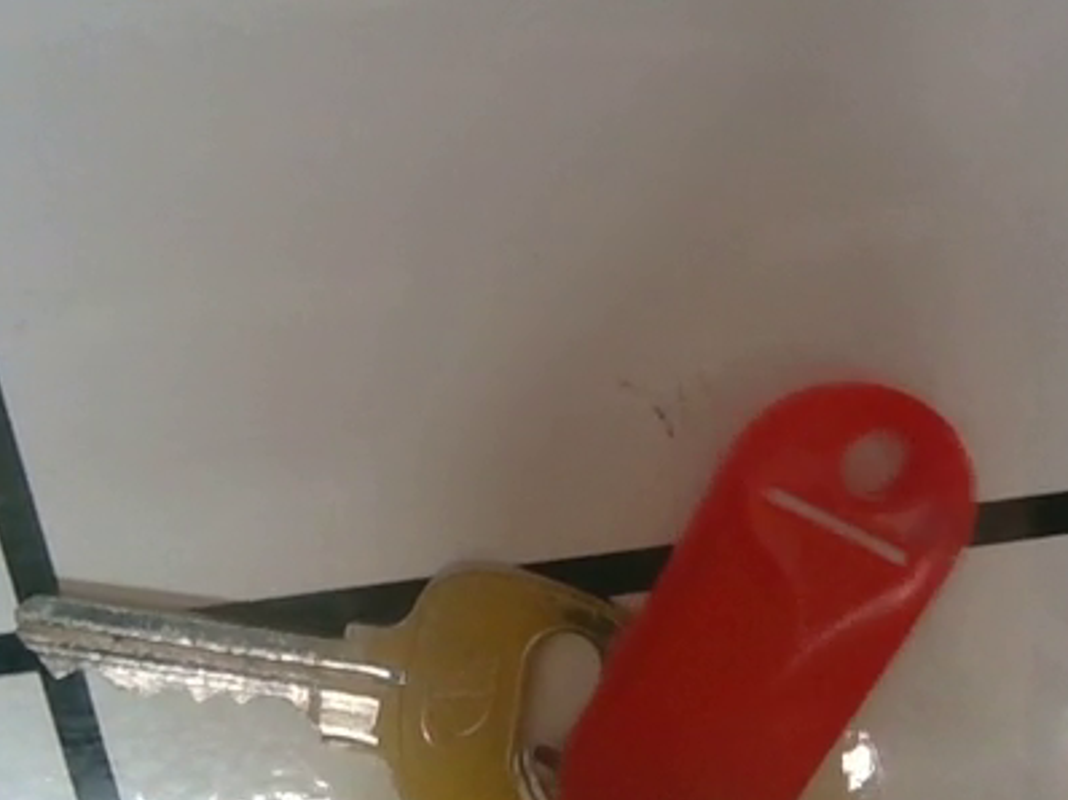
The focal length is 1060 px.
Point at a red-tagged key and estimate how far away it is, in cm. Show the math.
Position in the image: (835, 519)
Edges: (663, 572), (864, 702)
Span in the image = √((864 - 663)² + (702 - 572)²) = 239 px
True span ≈ 2.0 cm
Distance = focal length · true span / span in the image = 1060 · 2.0 / 239 = 8.9 cm
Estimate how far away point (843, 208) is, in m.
0.084
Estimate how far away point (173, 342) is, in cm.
8.5
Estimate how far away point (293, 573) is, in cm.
9.1
